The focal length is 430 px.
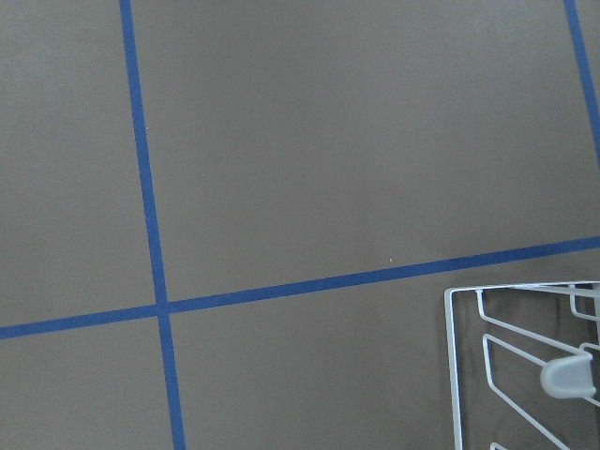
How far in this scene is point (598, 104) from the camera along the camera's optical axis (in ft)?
1.286

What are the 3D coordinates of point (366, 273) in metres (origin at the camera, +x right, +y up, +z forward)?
(0.058, -0.041, 0.382)

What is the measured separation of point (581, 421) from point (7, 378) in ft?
1.630

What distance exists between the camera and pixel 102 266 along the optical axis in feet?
1.266

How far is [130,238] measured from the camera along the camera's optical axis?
38.8 centimetres

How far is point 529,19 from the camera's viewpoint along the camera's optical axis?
1.310ft

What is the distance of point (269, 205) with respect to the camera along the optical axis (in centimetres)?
38.8

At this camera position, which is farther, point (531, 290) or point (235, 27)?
point (235, 27)

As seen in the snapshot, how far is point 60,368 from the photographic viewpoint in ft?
1.244

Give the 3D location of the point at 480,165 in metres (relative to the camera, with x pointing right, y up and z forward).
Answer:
(0.161, 0.055, 0.389)

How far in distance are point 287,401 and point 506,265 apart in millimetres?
224

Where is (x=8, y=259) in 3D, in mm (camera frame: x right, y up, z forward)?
(-260, -29, 388)

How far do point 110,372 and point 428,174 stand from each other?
330 mm

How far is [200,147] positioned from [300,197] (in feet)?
0.333

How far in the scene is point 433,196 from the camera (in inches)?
15.23

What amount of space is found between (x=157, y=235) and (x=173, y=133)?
9.4 centimetres

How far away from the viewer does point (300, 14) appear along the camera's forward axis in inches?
15.86

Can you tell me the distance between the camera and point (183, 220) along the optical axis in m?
0.388

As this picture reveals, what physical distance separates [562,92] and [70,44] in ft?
1.488
